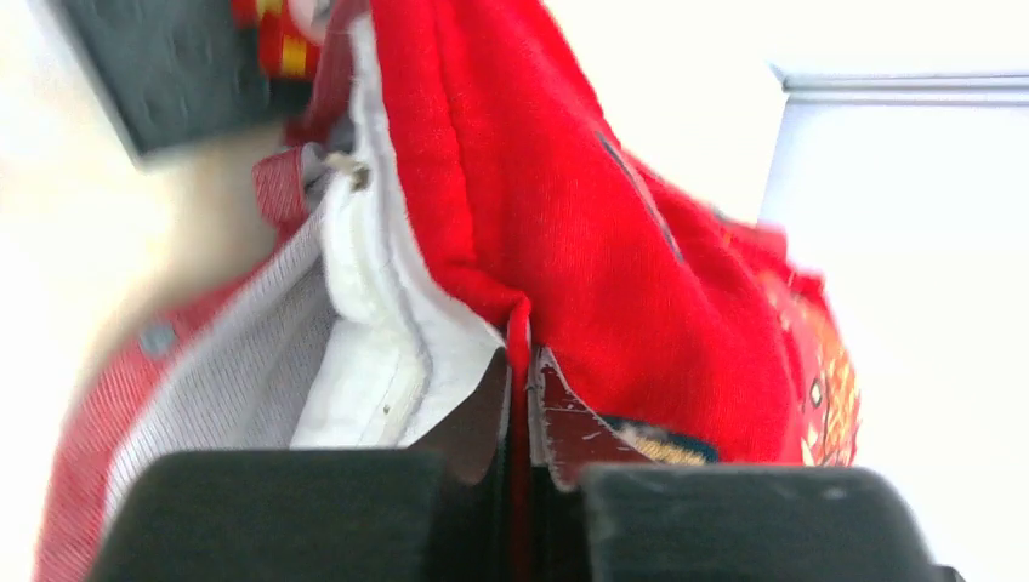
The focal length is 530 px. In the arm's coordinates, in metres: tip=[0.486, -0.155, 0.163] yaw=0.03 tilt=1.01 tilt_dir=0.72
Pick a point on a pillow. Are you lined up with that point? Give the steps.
Pillow: at (364, 364)
Going straight down, the gripper lands at: (523, 358)
Gap right in the image ≈ -0.019 m
Gap up in the image ≈ -0.010 m
Image right, in the arm's axes = (cos(yaw), sin(yaw)) = (cos(0.03), sin(0.03)) = (1.000, 0.030)
Image up, in the arm's axes = (-sin(yaw), cos(yaw)) = (-0.030, 1.000)
Move = gap right · image right + gap up · image up = -0.019 · (1.000, 0.030) + (-0.010) · (-0.030, 1.000) = (-0.019, -0.011) m
Goal = tip + move = (0.486, -0.155) + (-0.019, -0.011) = (0.467, -0.166) m
Distance to move = √((-0.019)² + (-0.011)²) = 0.022 m
Lined up (within 0.02 m)? 0.022 ≥ 0.02, so no
